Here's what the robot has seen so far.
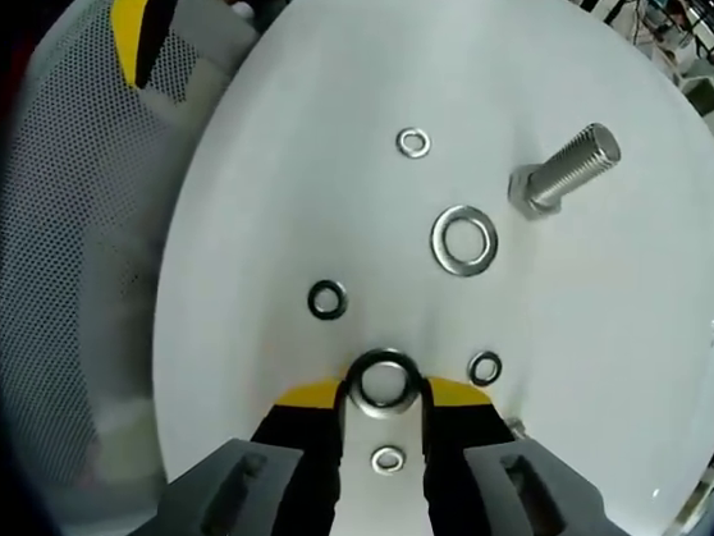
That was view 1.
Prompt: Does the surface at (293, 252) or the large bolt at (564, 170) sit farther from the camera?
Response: The surface at (293, 252)

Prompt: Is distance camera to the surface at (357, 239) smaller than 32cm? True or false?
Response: True

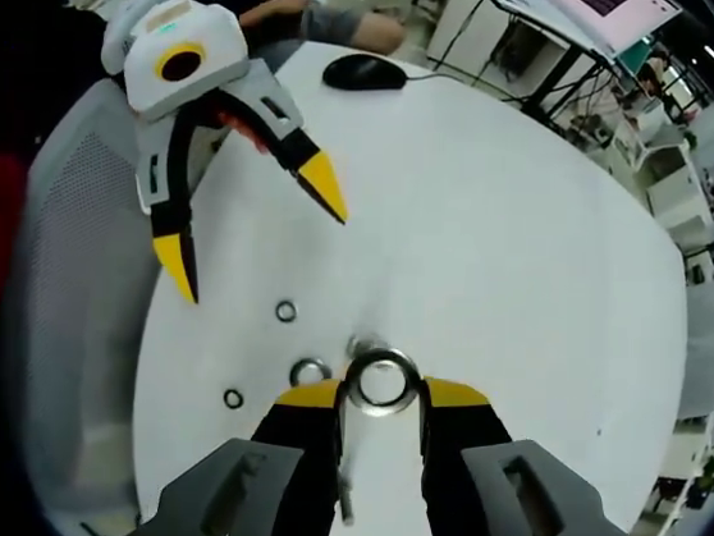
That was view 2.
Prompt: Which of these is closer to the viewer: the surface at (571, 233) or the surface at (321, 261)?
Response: The surface at (321, 261)

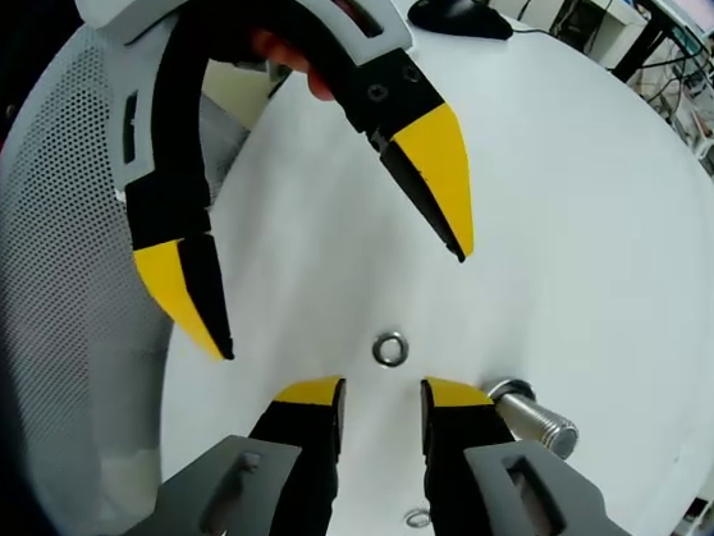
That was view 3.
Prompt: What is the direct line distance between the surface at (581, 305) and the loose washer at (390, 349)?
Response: ~13cm

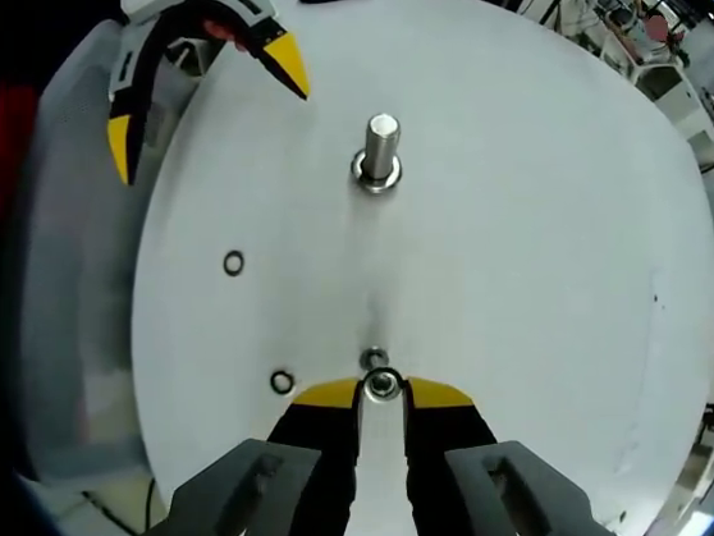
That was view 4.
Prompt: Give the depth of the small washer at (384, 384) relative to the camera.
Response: ~13cm

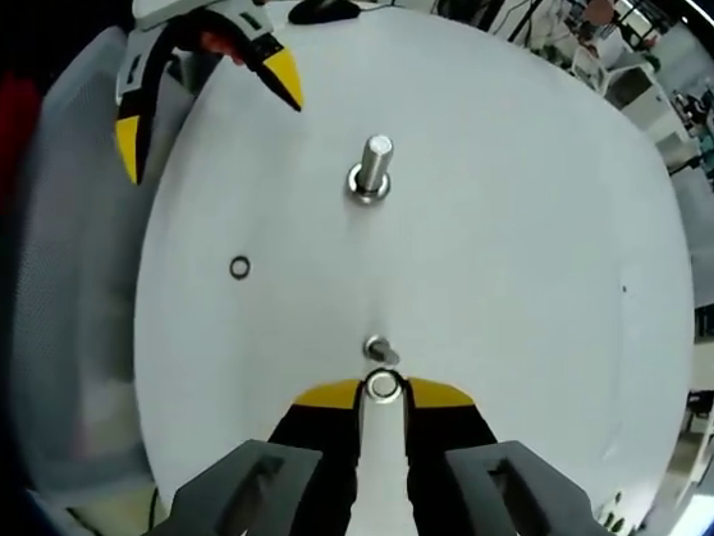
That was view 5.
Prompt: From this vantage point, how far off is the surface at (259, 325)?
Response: ~20cm

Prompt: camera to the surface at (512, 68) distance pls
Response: ~30cm

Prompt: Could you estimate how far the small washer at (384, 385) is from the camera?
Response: ~12cm

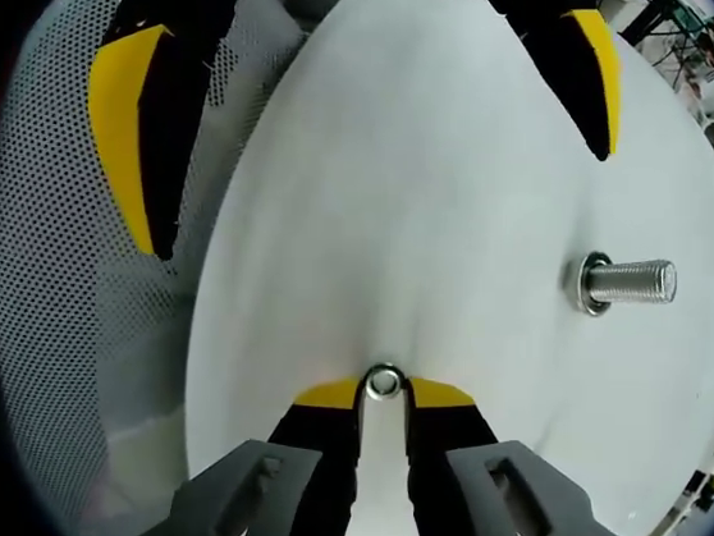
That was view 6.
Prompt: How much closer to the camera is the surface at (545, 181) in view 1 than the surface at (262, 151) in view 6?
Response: 3cm

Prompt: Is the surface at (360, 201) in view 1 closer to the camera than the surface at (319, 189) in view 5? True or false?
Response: True

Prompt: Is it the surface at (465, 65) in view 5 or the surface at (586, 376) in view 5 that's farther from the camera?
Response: The surface at (465, 65) in view 5

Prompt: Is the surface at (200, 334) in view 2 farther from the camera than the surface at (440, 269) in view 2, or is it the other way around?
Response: The surface at (440, 269) in view 2

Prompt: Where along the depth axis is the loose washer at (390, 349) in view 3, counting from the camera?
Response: ~14cm

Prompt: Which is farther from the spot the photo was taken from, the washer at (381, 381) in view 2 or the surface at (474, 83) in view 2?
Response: The surface at (474, 83) in view 2

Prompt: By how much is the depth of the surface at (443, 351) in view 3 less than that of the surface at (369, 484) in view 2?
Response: 6cm

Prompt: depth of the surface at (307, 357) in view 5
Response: ~20cm

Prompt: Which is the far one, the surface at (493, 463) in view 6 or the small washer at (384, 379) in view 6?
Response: The small washer at (384, 379) in view 6

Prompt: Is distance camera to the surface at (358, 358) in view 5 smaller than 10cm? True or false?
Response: False

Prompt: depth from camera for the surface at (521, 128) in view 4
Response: ~21cm

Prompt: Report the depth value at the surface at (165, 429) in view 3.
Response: ~14cm

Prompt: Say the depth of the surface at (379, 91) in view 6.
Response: ~13cm

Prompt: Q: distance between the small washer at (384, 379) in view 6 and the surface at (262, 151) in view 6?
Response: ~13cm

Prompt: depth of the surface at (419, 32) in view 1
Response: ~14cm

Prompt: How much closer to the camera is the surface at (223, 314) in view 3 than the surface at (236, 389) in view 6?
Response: 4cm

